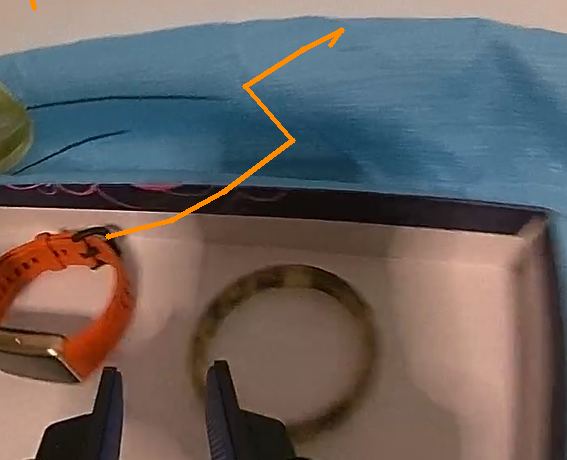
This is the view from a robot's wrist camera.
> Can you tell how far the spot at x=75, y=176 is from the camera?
~0.19 metres
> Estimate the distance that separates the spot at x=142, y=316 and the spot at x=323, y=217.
~0.08 metres
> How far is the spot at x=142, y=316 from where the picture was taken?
~0.18 metres
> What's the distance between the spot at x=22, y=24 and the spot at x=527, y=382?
~0.30 metres
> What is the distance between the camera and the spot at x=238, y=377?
~0.16 metres
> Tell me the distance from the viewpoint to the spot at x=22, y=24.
~0.25 metres
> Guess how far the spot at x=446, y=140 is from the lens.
~0.21 metres
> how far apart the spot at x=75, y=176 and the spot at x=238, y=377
~0.11 metres
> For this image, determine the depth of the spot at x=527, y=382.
~0.14 metres
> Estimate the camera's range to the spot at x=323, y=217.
~0.17 metres
